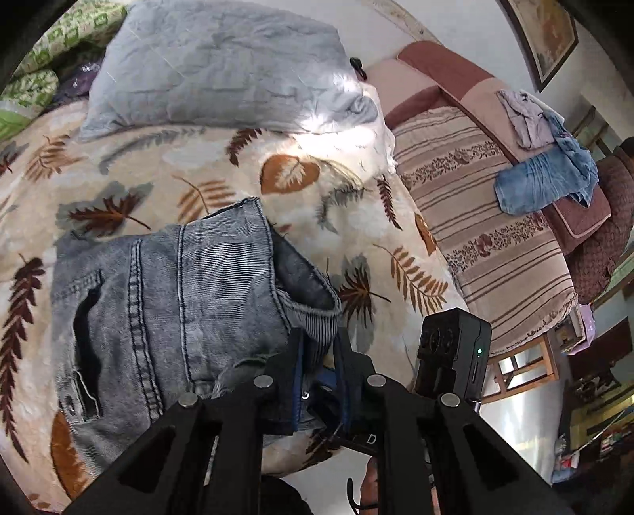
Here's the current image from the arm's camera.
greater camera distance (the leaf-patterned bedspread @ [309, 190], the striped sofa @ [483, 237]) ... the striped sofa
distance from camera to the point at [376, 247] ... 42.5 cm
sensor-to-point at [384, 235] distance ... 45.9 cm
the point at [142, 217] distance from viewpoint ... 24.6 cm
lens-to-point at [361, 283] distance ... 36.6 cm
